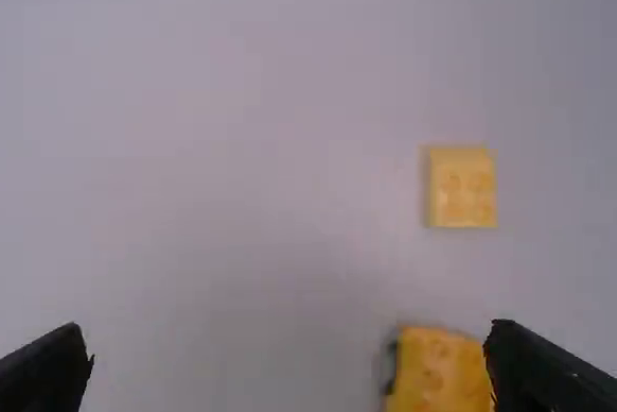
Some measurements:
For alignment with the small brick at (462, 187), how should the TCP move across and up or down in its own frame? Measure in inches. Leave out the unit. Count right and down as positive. (3.7, 0.9)
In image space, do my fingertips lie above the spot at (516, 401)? yes
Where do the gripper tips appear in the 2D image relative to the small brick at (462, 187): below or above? below
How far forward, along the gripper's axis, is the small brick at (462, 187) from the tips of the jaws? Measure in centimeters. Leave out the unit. 13.2
